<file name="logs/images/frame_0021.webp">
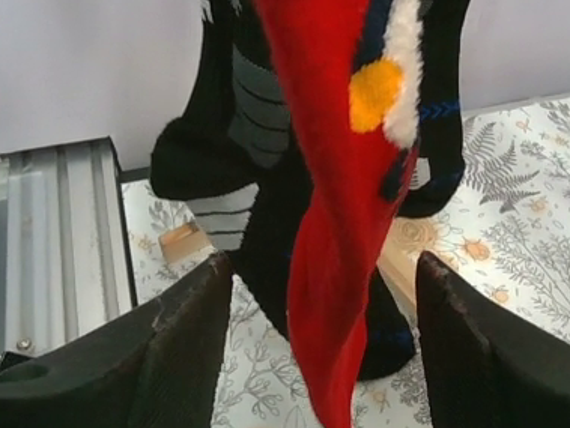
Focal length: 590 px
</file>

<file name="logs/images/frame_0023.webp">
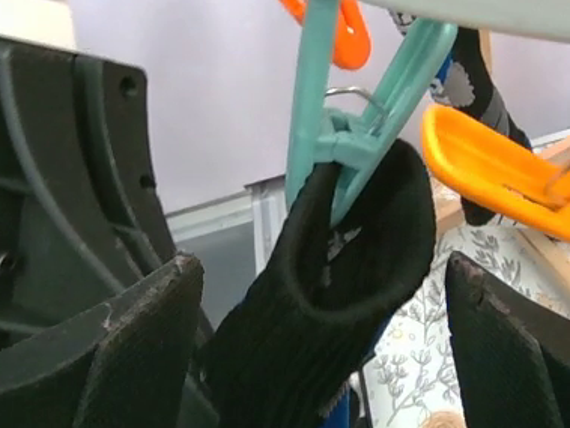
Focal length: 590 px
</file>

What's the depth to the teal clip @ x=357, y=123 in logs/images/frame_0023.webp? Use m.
0.121 meters
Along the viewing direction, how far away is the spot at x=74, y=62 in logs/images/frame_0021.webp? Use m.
0.487 meters
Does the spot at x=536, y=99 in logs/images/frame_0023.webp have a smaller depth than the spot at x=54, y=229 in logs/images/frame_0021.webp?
no
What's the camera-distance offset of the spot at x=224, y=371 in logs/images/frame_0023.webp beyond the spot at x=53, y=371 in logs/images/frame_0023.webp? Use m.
0.050 meters
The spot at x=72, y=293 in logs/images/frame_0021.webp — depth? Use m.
0.462 meters
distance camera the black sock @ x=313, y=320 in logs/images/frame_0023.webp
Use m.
0.104 meters
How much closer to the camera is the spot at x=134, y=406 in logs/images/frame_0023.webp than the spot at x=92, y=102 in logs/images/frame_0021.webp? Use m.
0.414 meters
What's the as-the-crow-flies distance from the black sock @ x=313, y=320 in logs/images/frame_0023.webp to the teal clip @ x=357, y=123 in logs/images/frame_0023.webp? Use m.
0.042 meters
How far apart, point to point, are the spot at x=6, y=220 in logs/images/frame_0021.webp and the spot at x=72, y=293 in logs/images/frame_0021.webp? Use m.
0.102 meters
